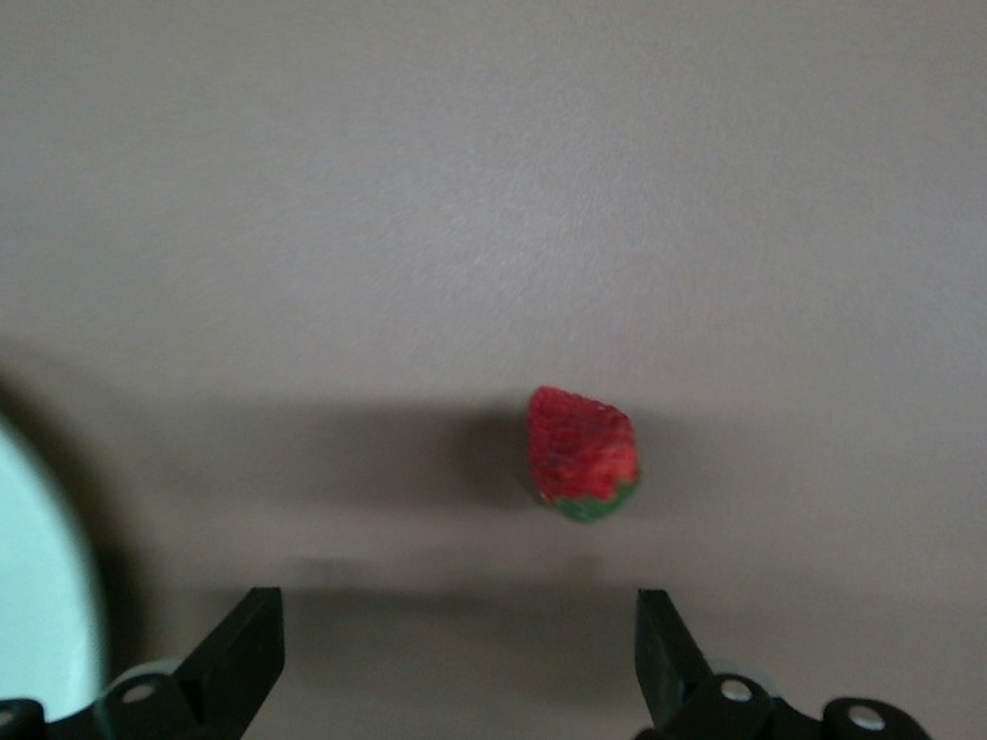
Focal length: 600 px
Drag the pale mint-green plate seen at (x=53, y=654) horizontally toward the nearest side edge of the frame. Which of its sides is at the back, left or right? right
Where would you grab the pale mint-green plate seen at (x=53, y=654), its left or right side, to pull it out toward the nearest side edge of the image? left
